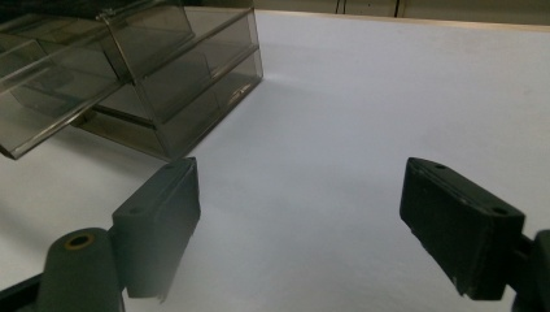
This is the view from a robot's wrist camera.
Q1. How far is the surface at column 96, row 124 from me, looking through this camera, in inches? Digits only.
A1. 9.3

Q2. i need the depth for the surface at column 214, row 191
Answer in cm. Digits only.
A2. 18.9

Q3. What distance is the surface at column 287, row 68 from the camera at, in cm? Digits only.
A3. 30.0

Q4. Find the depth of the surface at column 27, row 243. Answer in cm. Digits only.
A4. 17.6

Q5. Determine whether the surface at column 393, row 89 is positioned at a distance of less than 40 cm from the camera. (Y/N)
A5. Y

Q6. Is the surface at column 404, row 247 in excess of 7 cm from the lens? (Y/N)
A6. Y

